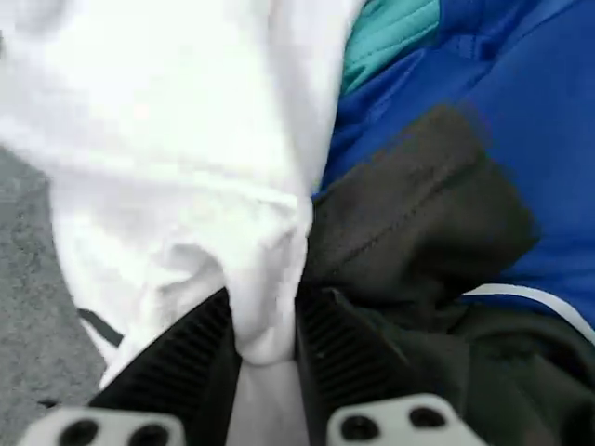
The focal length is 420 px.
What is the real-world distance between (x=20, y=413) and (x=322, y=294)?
17.3cm

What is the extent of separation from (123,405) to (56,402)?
5.92 inches

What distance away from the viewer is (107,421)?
0.07m

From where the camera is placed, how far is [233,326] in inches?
4.46

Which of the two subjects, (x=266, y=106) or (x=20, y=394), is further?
(x=20, y=394)

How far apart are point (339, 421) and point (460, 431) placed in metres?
0.02

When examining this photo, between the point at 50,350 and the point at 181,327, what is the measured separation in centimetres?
13.0

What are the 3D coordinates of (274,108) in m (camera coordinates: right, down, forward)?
(-0.004, -0.036, 0.138)

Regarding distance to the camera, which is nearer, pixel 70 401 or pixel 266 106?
pixel 266 106

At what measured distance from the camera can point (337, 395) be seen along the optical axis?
3.21 inches

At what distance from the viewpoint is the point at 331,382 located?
8.5 centimetres

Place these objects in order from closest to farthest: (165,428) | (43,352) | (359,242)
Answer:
(165,428) < (359,242) < (43,352)

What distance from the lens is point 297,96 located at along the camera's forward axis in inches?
5.62

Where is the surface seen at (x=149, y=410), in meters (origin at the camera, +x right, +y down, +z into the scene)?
(-0.026, 0.036, 0.079)

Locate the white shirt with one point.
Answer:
[168, 139]

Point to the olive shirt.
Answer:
[418, 224]

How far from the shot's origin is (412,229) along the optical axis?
137 mm

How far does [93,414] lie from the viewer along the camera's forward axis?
72 mm

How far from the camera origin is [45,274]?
19.2 centimetres
